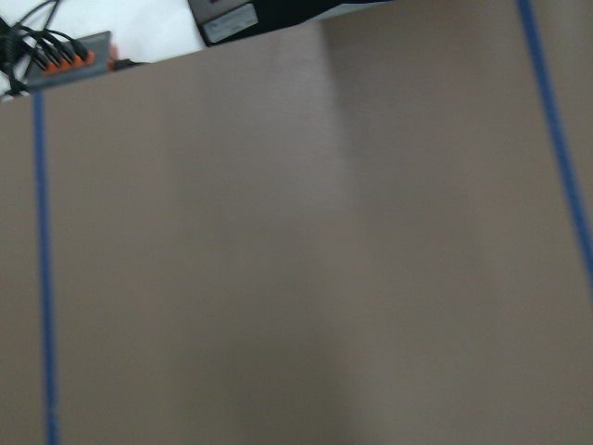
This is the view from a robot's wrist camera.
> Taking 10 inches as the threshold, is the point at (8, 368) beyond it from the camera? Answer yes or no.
yes
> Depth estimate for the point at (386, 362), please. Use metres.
0.299 metres
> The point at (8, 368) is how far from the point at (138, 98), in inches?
9.4 inches
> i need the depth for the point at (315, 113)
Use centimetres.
33.6 centimetres
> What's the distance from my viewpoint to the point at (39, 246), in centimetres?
34.8 centimetres
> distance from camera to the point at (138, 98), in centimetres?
36.0 centimetres
